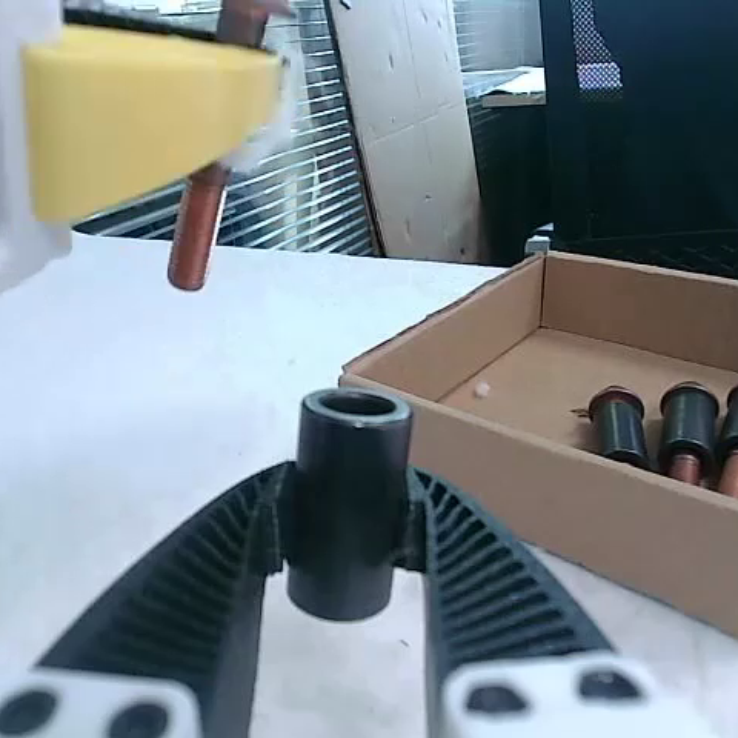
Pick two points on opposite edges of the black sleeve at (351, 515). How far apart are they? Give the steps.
Real size ≈ 4.3 cm
Opposite edges: (341, 622), (364, 391)
Size in the image = √((364 - 341)² + (622 - 391)²) = 232 px
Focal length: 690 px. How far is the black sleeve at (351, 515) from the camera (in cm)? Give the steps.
Distance = focal length · real size / size in the image = 690 · 4.3 / 232 = 12.8 cm
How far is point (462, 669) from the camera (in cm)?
8.1
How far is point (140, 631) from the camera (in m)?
0.087
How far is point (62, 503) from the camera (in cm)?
30.7
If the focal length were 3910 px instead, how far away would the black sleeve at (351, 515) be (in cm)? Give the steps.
Distance = focal length · real size / size in the image = 3910 · 4.3 / 232 = 72.5 cm
